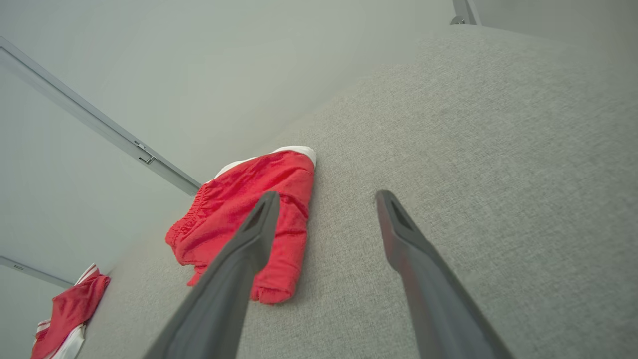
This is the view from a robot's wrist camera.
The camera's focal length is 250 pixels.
camera range to pixel 119,218: 913 millimeters
measured depth of pixel 442,175: 191 millimeters
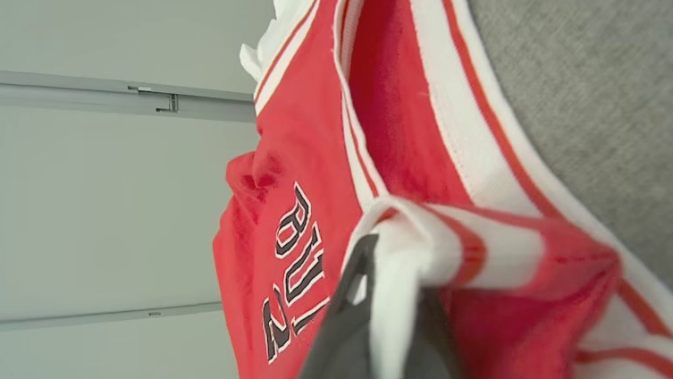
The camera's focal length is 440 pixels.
camera range to pixel 81,372: 1210 millimeters
measured depth of pixel 116,24: 650 millimeters
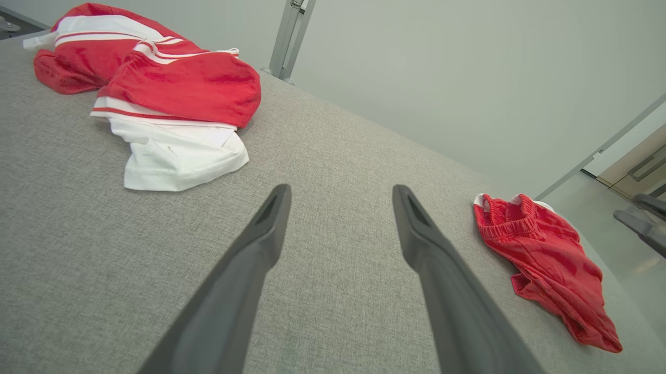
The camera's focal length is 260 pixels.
camera range to pixel 445,255: 70 millimeters
measured depth of pixel 417,354: 193 millimeters
